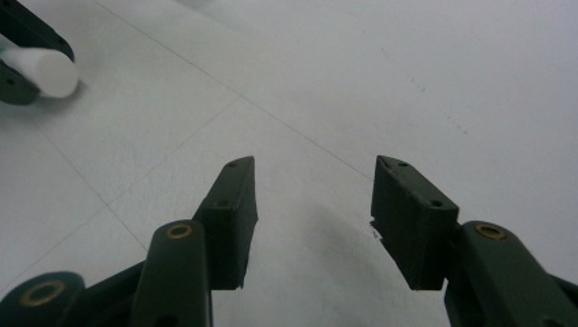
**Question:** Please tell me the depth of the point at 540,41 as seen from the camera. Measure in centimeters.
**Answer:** 19.3 cm

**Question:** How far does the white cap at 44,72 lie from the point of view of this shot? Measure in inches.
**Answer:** 6.3 in

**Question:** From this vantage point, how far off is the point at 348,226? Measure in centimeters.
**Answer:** 13.4 cm

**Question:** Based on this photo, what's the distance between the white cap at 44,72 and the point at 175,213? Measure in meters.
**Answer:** 0.109 m

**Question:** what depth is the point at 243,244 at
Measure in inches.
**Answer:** 3.1 in

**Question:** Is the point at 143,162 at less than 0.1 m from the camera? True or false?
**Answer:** false

